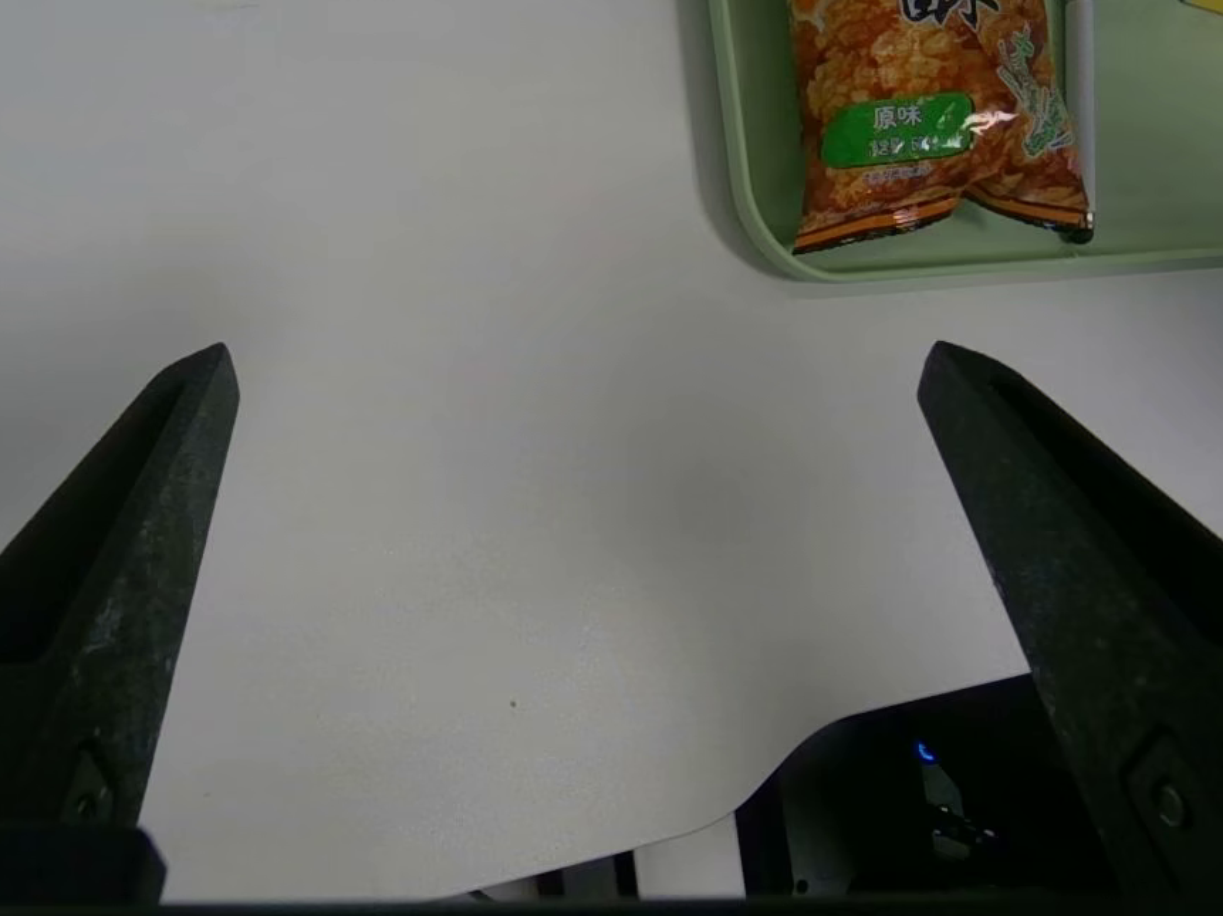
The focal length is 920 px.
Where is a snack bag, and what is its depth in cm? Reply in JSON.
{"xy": [936, 124], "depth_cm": 27.0}
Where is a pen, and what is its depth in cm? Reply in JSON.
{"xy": [1074, 46], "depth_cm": 33.8}
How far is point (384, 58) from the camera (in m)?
0.274
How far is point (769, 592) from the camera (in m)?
0.296
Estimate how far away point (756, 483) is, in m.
0.297
